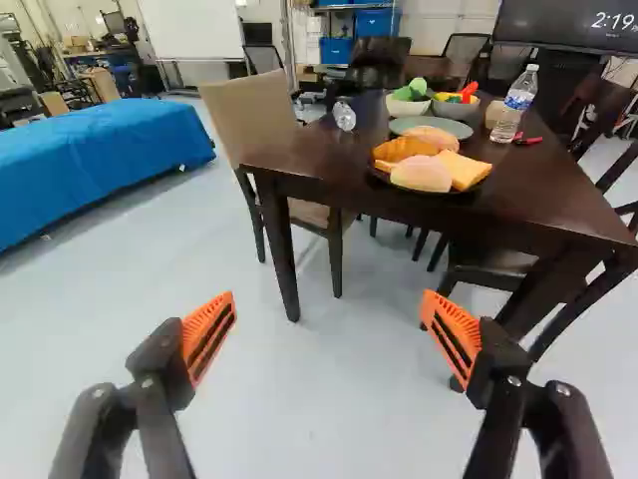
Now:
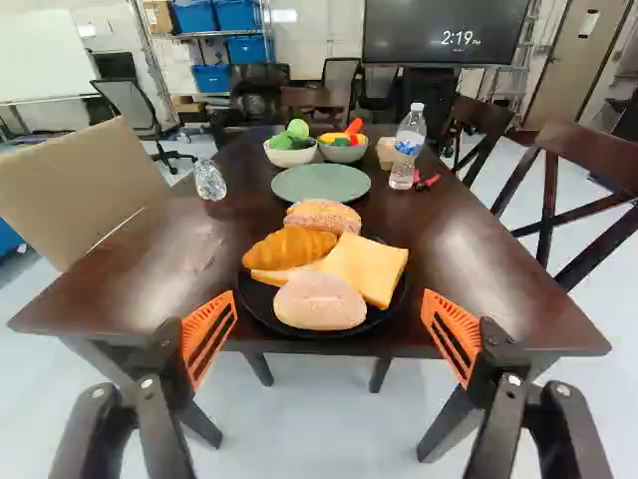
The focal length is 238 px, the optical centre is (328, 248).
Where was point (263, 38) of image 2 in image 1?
[391, 12]
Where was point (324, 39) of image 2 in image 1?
[454, 13]
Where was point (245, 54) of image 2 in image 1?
[371, 27]
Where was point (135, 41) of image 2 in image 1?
[276, 12]
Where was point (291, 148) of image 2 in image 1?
[410, 99]
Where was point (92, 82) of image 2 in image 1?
[243, 46]
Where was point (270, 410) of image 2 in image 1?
[336, 312]
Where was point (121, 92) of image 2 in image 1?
[263, 56]
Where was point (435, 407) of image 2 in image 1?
hidden
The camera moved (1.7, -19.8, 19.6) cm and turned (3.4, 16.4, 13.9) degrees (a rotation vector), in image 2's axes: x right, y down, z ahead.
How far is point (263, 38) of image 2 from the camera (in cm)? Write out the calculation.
Match in image 1: (391, 12)
Lens distortion: small
With the camera's turn undone = (391, 12) rotated by (-3.4, -16.4, -13.9) degrees = (267, 39)
Parallax in x = 267 − 263 = 4 px, too small to triangulate
Depth by eye ≈ 262.9 cm
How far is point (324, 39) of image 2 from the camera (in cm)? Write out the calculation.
Match in image 1: (454, 13)
Lens distortion: too large to triangulate
Depth by eye ≈ 320.3 cm
